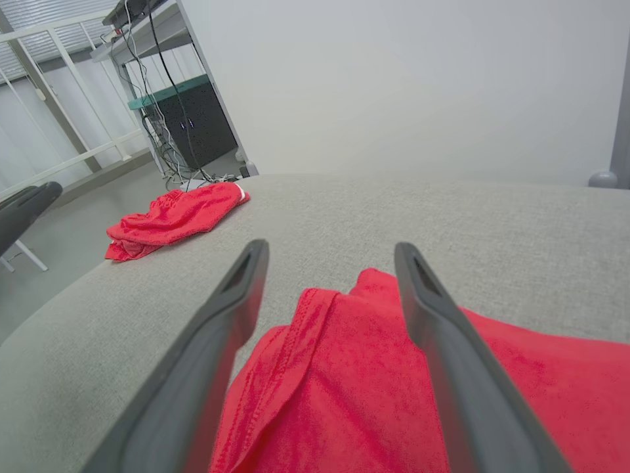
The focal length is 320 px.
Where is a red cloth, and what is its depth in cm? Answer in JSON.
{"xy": [184, 214], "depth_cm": 44.7}
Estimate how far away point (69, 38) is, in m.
2.311
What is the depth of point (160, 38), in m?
1.225
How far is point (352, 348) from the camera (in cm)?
16.0
